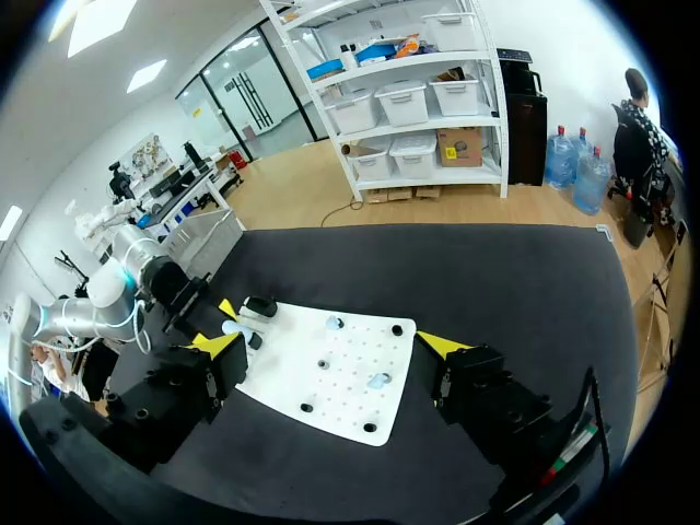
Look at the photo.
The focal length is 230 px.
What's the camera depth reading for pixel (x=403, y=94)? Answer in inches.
Pixel (x=403, y=94) sits about 40.1 inches away.

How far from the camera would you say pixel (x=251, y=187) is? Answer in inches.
Maybe 122.9 inches.

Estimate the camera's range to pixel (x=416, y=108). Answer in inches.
42.3 inches, roughly.

